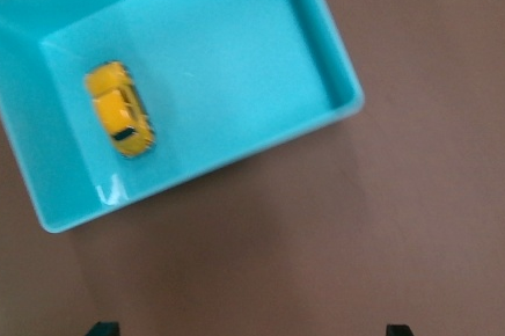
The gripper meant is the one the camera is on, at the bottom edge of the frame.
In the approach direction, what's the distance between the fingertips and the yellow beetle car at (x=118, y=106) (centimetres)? 32.1 centimetres
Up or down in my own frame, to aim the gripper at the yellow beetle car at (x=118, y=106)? up
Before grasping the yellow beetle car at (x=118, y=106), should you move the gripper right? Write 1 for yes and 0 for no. 0
